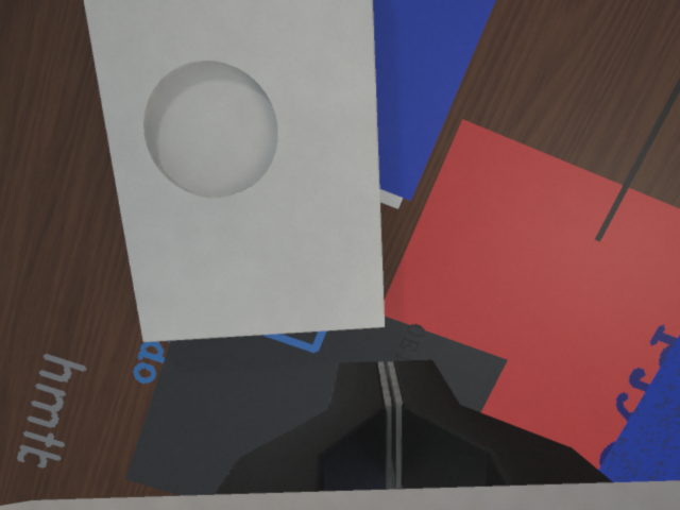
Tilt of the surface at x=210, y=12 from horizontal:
0 deg
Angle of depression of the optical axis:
75 deg
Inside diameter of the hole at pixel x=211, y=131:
4.7 cm
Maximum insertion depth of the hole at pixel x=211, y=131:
0.4 cm
